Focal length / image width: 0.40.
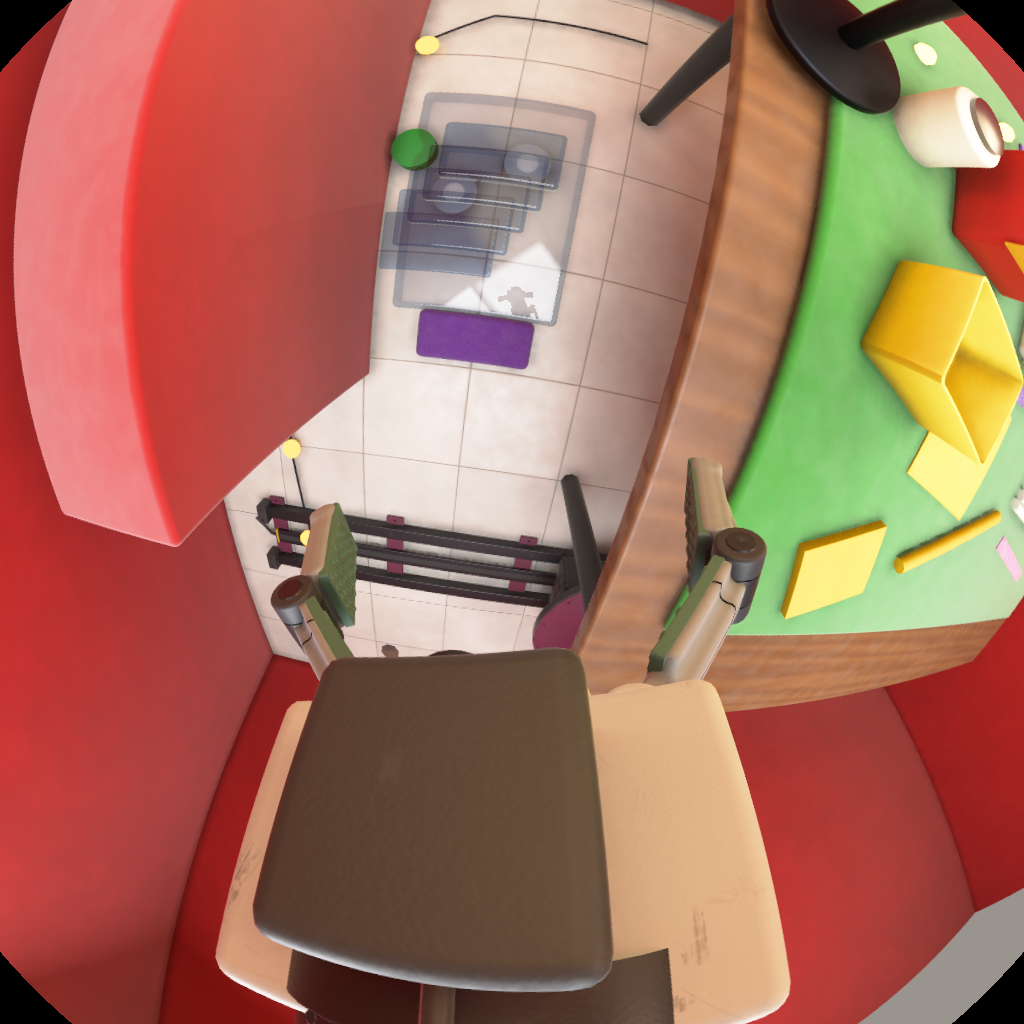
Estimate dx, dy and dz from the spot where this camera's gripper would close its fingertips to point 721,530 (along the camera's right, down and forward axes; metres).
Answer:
(0.060, 0.008, -0.052)

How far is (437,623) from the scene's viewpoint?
5.192ft

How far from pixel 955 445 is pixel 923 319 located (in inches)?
6.62

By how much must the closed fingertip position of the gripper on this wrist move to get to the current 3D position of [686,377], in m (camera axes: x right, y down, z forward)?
(0.167, -0.126, 0.192)

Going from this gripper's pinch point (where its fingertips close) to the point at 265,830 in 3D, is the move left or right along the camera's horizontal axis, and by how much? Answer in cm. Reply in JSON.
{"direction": "left", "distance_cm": 3.7}

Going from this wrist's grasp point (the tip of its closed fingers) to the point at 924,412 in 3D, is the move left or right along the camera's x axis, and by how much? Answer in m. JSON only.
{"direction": "right", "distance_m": 0.460}

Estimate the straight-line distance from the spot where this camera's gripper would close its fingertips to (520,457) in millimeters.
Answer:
1041

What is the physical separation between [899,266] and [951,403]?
16.4 cm

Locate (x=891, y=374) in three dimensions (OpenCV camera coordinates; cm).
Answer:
(39.8, -14.4, 27.7)

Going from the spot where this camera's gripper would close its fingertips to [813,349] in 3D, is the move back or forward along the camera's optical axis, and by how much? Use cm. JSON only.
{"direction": "forward", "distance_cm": 14.4}

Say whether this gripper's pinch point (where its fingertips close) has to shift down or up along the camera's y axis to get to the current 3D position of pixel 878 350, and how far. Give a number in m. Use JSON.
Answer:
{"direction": "up", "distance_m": 0.157}

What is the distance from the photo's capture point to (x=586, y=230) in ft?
2.75

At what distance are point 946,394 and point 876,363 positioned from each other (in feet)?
0.35

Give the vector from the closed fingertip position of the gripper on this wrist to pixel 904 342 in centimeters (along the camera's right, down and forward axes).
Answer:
(37.0, -15.7, 7.2)

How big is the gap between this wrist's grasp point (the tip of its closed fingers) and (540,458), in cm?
104.5

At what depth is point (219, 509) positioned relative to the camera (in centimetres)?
124.8

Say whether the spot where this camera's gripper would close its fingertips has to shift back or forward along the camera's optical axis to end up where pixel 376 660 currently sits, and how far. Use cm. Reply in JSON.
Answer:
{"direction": "back", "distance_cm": 11.5}

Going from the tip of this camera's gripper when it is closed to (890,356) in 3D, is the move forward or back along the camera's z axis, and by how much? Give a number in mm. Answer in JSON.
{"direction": "forward", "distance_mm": 91}

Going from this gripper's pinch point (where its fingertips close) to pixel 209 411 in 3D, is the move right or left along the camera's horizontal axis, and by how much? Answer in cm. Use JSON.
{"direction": "left", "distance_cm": 38.0}

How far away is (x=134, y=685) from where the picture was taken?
760 millimetres
